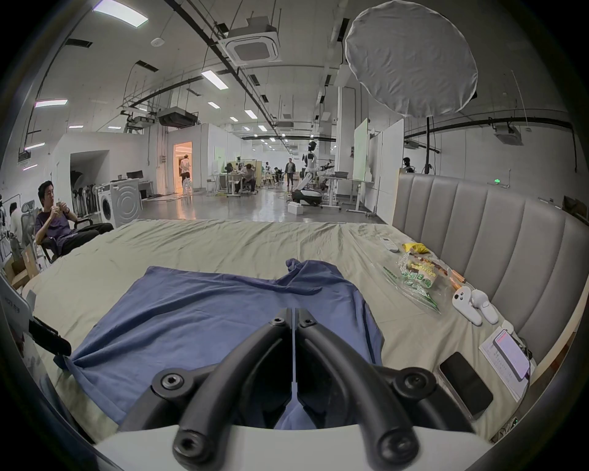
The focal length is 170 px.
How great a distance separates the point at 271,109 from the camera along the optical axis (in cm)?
648.3

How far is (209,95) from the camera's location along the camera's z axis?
4879 millimetres

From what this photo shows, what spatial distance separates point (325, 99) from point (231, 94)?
3.712 m

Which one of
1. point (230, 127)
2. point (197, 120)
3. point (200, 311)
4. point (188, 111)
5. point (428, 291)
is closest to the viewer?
point (200, 311)

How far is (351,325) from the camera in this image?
0.303 metres

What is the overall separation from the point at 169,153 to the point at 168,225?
24.352 ft

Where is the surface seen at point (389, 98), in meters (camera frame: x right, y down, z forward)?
(0.628, -0.913, 0.807)

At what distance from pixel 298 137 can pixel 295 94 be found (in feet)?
6.394

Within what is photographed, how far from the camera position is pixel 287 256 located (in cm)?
60.9

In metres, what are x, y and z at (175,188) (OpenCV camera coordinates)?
(-5.007, -1.971, 6.030)

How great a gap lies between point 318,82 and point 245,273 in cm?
730.2

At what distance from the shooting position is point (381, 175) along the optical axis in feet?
9.754

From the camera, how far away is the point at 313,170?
149.58 inches

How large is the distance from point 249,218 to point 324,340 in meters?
3.164

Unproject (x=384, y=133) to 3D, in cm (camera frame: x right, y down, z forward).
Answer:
(170.7, -194.4, 264.9)

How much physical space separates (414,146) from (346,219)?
7.403 metres

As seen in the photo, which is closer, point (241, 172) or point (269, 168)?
point (241, 172)

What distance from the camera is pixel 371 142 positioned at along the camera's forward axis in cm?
343.6

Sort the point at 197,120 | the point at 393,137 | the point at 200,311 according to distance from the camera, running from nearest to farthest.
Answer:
the point at 200,311
the point at 393,137
the point at 197,120

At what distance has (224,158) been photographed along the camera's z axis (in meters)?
6.763

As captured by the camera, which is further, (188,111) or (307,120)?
(307,120)

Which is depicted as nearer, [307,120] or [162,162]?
[162,162]

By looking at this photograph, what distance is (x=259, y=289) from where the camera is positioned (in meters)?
0.429
